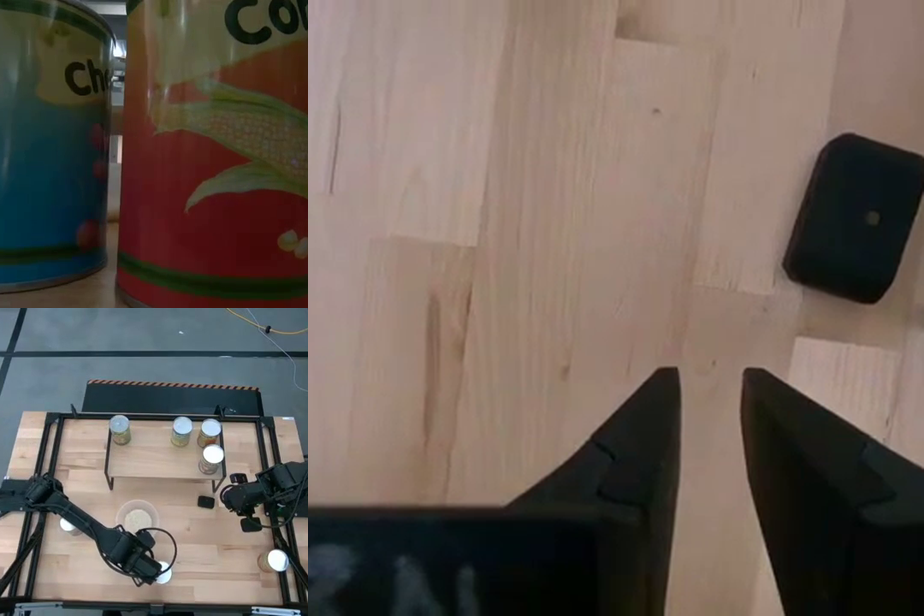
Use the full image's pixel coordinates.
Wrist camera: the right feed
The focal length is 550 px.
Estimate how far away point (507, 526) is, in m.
0.032
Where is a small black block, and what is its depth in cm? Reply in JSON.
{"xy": [854, 218], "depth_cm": 21.3}
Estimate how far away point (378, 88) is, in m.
0.238
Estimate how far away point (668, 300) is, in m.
0.239
